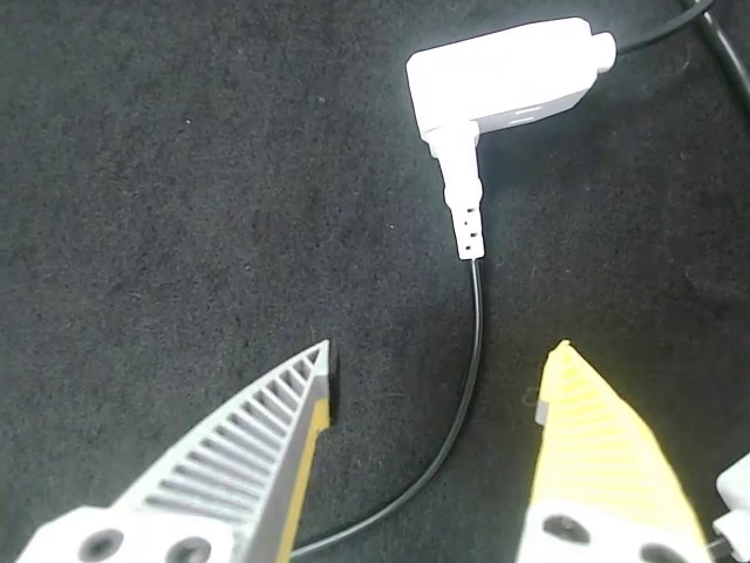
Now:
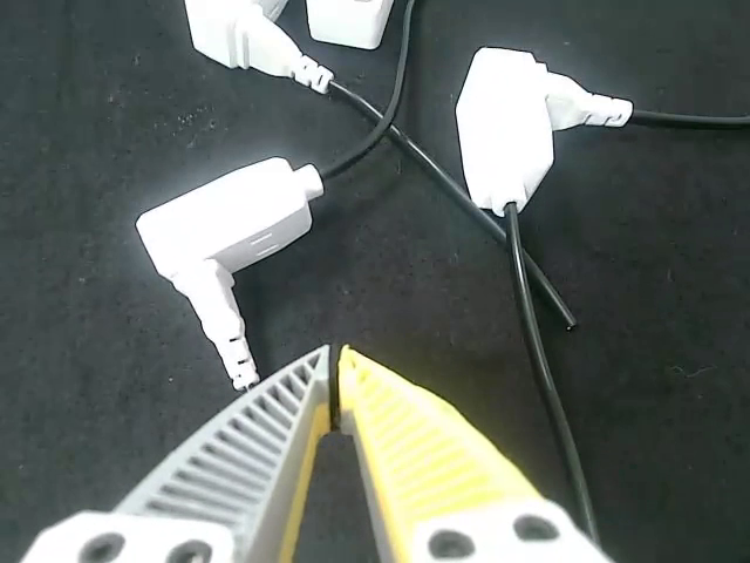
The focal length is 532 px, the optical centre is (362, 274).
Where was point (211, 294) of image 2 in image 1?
[462, 158]
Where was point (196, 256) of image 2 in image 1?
[462, 115]
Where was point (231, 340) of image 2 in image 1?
[468, 210]
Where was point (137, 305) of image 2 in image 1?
[371, 142]
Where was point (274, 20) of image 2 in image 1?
out of view
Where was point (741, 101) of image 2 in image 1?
out of view
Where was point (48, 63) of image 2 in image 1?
out of view
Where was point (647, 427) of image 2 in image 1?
out of view
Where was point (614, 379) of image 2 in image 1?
out of view
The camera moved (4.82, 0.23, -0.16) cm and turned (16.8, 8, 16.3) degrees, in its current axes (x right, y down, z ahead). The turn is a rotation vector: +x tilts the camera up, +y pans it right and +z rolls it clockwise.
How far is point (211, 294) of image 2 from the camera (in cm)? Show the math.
Same point in image 1: (462, 158)
Lens distortion: small
With the camera's turn undone = (462, 158) rotated by (-16.8, -8, -16.3) degrees = (372, 302)
Parallax in x = 372 - 211 = 161 px
Pixels from centre = 372 - 362 = 10 px
Depth = (focal length * move right - pixels from centre * move ahead) / parallax = (532 * 4.82 - 10 * (-0.16)) / 161 = (2564.24 - (-1.6)) / 161 = 2565.84 / 161 = 15.9 cm
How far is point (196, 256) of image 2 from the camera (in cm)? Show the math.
Same point in image 1: (462, 115)
Lens distortion: small
With the camera's turn undone = (462, 115) rotated by (-16.8, -8, -16.3) degrees = (360, 265)
Parallax in x = 360 - 196 = 164 px
Pixels from centre = 360 - 362 = -2 px
Depth = (focal length * move right - pixels from centre * move ahead) / parallax = (532 * 4.82 - (-2) * (-0.16)) / 164 = (2564.24 - 0.32) / 164 = 2563.92 / 164 = 15.6 cm
